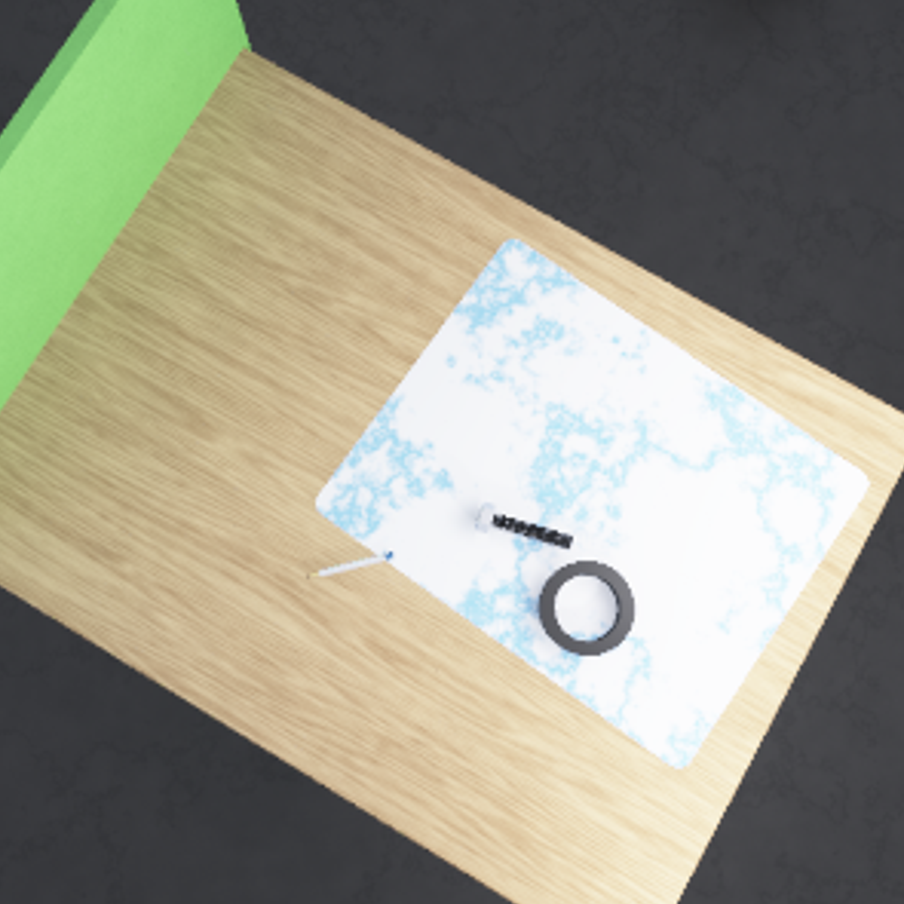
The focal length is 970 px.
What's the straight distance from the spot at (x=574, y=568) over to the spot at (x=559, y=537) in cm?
4 centimeters.
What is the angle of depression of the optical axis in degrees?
81 deg.
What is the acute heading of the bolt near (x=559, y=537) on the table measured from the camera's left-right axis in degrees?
16 deg.
